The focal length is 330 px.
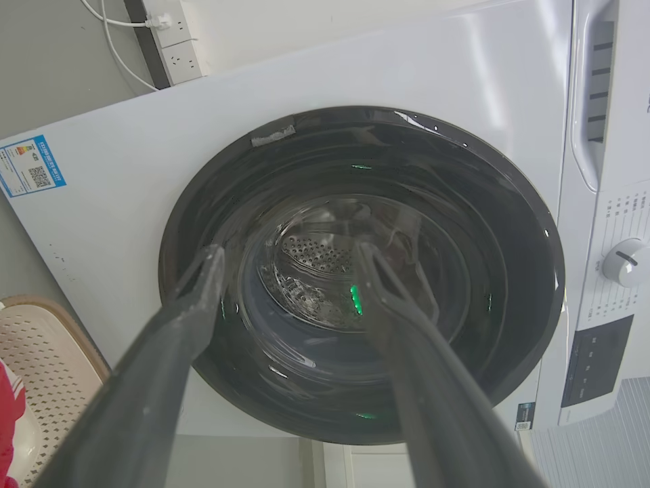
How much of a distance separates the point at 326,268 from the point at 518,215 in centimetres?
25.8

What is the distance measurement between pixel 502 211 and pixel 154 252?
450mm

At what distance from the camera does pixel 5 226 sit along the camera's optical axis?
17.84 inches

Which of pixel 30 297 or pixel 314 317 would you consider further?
pixel 314 317

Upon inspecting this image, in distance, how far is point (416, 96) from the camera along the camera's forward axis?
34.4 cm

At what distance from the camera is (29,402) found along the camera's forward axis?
43.6 cm

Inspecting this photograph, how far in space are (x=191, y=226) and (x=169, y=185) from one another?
2.54 inches

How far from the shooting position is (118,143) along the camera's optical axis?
396 mm

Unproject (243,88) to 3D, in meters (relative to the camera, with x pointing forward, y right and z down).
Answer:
(0.353, -0.089, -0.171)

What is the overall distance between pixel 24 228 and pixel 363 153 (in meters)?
0.534

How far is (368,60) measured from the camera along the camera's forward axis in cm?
33.3

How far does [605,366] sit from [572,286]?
0.202m

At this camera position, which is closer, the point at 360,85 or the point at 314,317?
the point at 360,85

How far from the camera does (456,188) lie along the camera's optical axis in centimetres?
37.1

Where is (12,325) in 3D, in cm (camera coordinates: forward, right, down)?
(37.5, -39.0, 10.3)

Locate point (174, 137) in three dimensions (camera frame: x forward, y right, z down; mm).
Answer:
(385, -182, -129)

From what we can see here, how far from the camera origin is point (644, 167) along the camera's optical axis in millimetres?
395

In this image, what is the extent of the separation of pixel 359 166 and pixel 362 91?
3.00 inches

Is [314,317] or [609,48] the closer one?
[609,48]

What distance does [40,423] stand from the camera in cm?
44.9

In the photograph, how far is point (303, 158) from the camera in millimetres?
357
